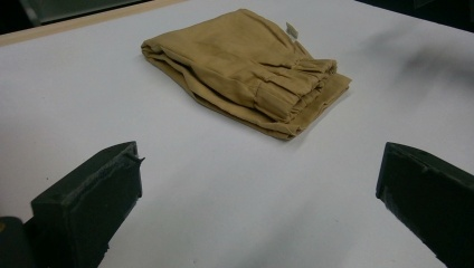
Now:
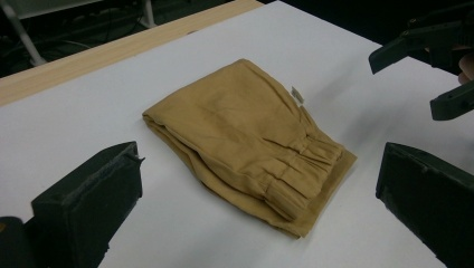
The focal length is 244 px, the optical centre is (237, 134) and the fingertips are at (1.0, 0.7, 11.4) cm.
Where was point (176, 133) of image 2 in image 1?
[170, 51]
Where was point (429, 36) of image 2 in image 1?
out of view
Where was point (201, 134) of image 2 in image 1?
[195, 53]
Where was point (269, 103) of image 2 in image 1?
[264, 40]
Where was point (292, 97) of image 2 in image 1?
[286, 34]
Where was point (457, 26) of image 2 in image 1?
out of view
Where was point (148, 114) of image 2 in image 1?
[146, 44]
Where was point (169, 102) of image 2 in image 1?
[167, 34]
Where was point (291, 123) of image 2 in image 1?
[284, 53]
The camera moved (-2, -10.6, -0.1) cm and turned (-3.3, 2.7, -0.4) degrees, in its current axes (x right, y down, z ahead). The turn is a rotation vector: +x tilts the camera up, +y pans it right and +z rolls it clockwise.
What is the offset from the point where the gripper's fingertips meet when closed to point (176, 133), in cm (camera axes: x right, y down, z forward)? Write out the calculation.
In image 1: (170, 51)
Lens distortion: small
Without the rotation = (170, 51) rotated by (3.3, -2.7, 0.4) degrees = (156, 33)
Disparity in y = 33 - 133 = -100 px
Pixels from centre = 33 - 134 = -101 px
Depth = (focal length × move down - pixels from centre × move ahead) / disparity = (244 × (-10.6) - (-101) × (-0.1)) / (-100) = (-2586.4 - 10.1) / (-100) = -2596.5 / (-100) = 26.0 cm
Right of the camera = (x - centre x) × depth / focal length = (176 - 237) × 26.0 / 244 = -6.5 cm
Down from the camera = (y - centre y) × depth / focal length = (133 - 134) × 26.0 / 244 = -0.1 cm
From the fingertips = (right, down, depth) - fingertips = (-6.5, -0.1, 26.0) - (1.0, 0.7, 11.4) = (-7.5, -0.8, 14.6) cm
Between the fingers? no
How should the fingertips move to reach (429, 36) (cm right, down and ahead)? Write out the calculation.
In image 1: out of view, so can't triangulate
Depth by eye ≈ 24.3 cm
Right of the camera ≈ 19.4 cm
Down from the camera ≈ -9.9 cm
From the fingertips = (right, down, depth) - fingertips = (19.4, -9.9, 24.3) - (1.0, 0.7, 11.4) = (18.4, -10.6, 12.9) cm
Between the fingers? no
